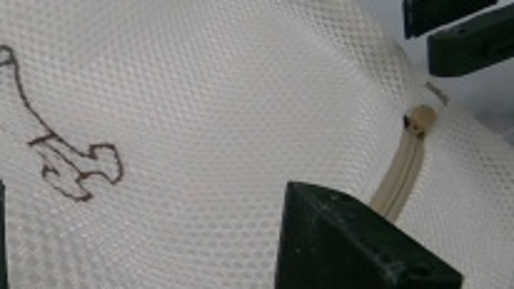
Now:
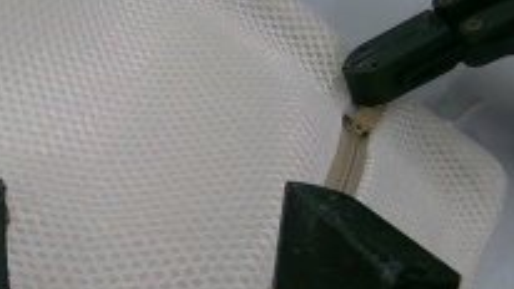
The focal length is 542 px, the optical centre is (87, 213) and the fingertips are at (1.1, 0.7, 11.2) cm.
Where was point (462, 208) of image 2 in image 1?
[507, 209]
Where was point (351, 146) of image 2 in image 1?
[411, 143]
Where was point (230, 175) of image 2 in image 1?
[305, 159]
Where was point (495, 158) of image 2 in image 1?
out of view
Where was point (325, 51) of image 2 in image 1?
[390, 59]
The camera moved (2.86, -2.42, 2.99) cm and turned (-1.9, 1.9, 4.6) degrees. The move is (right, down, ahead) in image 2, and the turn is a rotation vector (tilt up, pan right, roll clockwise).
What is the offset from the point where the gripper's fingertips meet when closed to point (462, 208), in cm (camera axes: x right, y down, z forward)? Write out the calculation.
In image 1: (507, 209)
Lens distortion: small
Corrected for the turn = (507, 209) rotated by (1.9, -1.9, -4.6) degrees = (477, 159)
Disparity in y = 159 − 208 = -49 px
Pixels from centre = 159 − 213 = -54 px
Depth = (focal length × move down − pixels from centre × move ahead) ÷ disparity = (542 × (-2.42) − (-54) × 2.99) ÷ (-49) = (-1311.64 − (-161.46)) ÷ (-49) = -1150.18 ÷ (-49) = 23.5 cm
Right of the camera ≈ 16.5 cm
Down from the camera ≈ -0.2 cm
Offset = (right, down, depth) − fingertips = (16.5, -0.2, 23.5) − (1.1, 0.7, 11.2) = (15.4, -0.9, 12.3) cm
Is that point where the fingertips would close? no
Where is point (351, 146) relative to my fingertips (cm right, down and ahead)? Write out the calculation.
In image 1: (411, 143)
Lens distortion: small
Corrected for the turn = (411, 143) rotated by (1.9, -1.9, -4.6) degrees = (382, 101)
Disparity in y = 101 − 146 = -45 px
Pixels from centre = 101 − 213 = -112 px
Depth = (focal length × move down − pixels from centre × move ahead) ÷ disparity = (542 × (-2.42) − (-112) × 2.99) ÷ (-45) = (-1311.64 − (-334.88)) ÷ (-45) = -976.76 ÷ (-45) = 21.7 cm
Right of the camera = (x − centre x) × depth ÷ focal length = (351 − 87) × 21.7 ÷ 542 = 10.6 cm
Down from the camera = (y − centre y) × depth ÷ focal length = (146 − 213) × 21.7 ÷ 542 = -2.7 cm
Offset = (right, down, depth) − fingertips = (10.6, -2.7, 21.7) − (1.1, 0.7, 11.2) = (9.5, -3.4, 10.5) cm
Is that point where the fingertips would close? no
